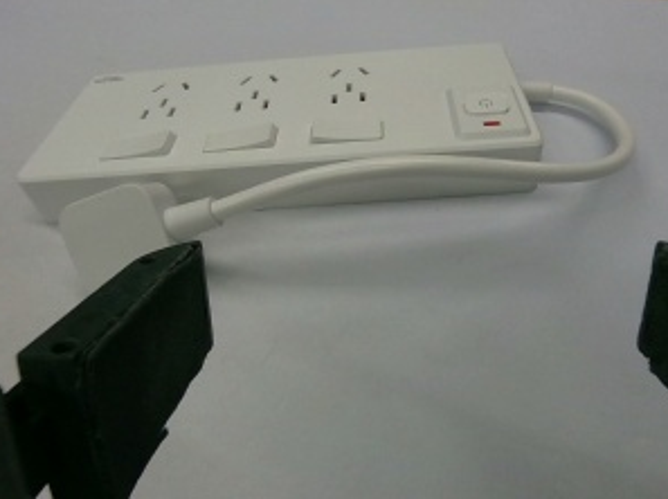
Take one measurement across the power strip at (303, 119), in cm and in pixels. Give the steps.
Real span ≈ 21.2 cm
Opposite edges: (34, 153), (523, 93)
Apparent span = sqrt((523 - 34)^2 + (153 - 93)^2) = 493 px
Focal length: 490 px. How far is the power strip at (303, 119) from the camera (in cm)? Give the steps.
Distance from the camera = focal length * real span / apparent span = 490 * 21.2 / 493 = 21.1 cm
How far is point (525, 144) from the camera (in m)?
0.19
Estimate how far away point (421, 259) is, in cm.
18.1
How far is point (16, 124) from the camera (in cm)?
27.3
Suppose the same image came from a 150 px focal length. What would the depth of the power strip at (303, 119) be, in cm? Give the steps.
Distance from the camera = focal length * real span / apparent span = 150 * 21.2 / 493 = 6.5 cm
